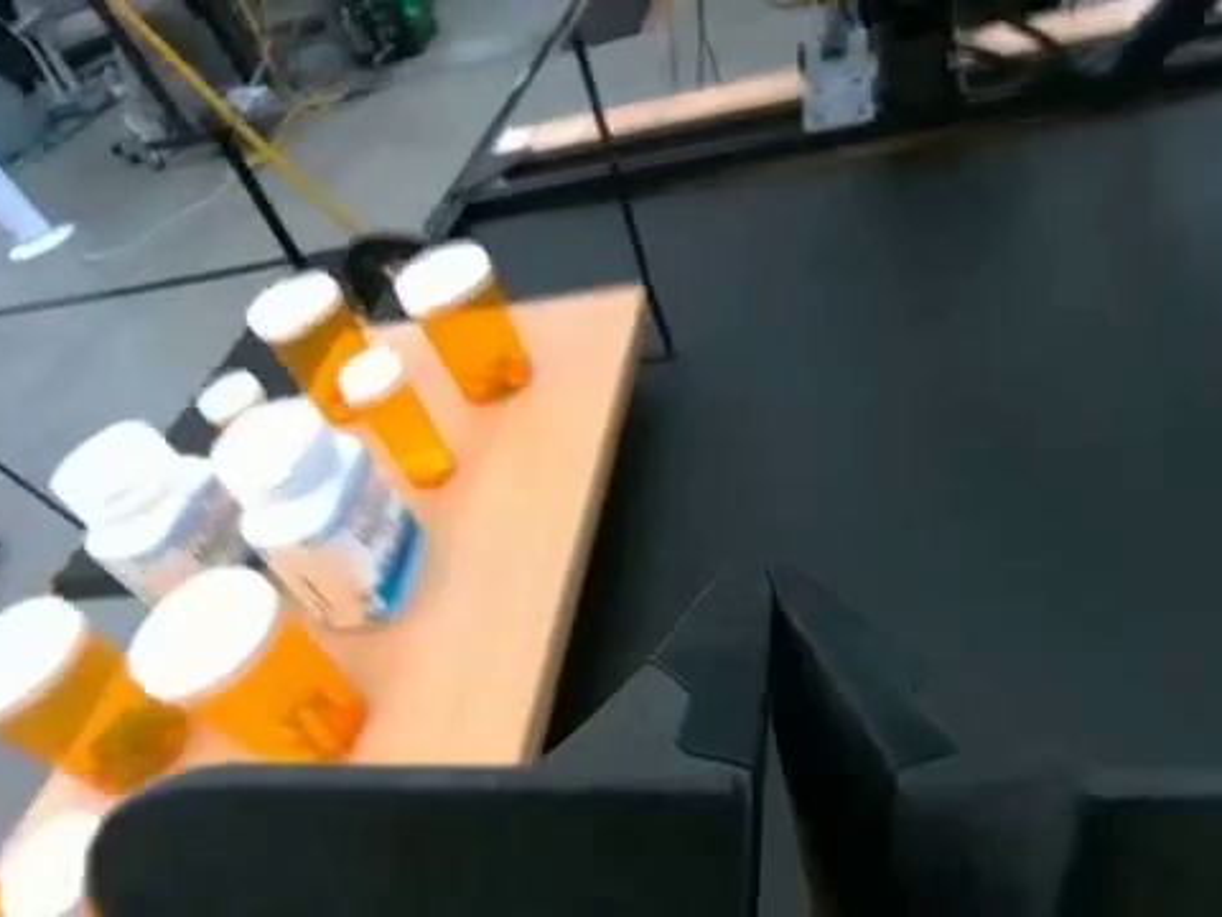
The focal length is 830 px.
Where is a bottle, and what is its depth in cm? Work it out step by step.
Location: (327, 523)
Edge pixels: (245, 413), (394, 617)
Apparent size = sqrt((394 - 245)^2 + (617 - 413)^2) = 253 px
Real size ≈ 9.4 cm
Distance = focal length * real size / apparent size = 830 * 9.4 / 253 = 30.8 cm
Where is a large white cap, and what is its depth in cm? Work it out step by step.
Location: (446, 276)
Edge pixels: (395, 293), (489, 261)
Apparent size = sqrt((489 - 395)^2 + (293 - 261)^2) = 99 px
Real size ≈ 4.6 cm
Distance = focal length * real size / apparent size = 830 * 4.6 / 99 = 38.6 cm
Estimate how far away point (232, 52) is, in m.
4.041
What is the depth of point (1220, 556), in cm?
30.7
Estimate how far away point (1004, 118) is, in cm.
57.5
